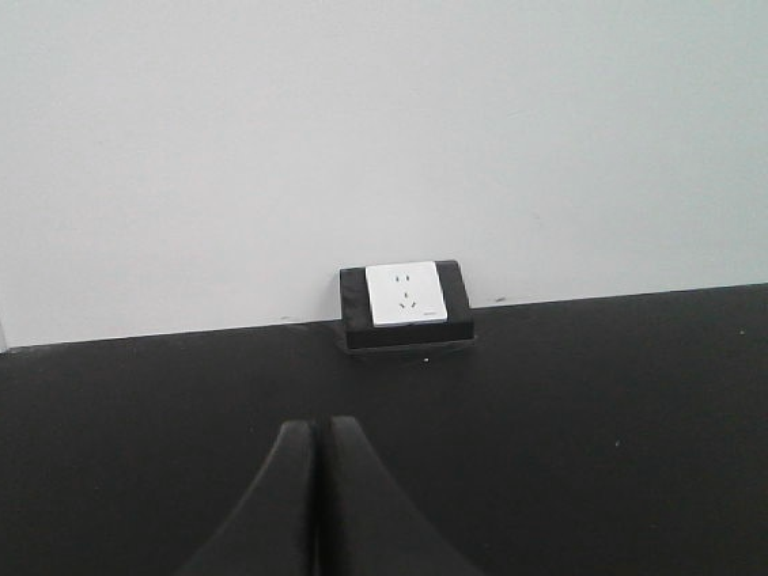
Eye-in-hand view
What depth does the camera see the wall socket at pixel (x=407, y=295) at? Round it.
About 78 centimeters
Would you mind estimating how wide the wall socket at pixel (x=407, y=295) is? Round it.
About 8 centimeters
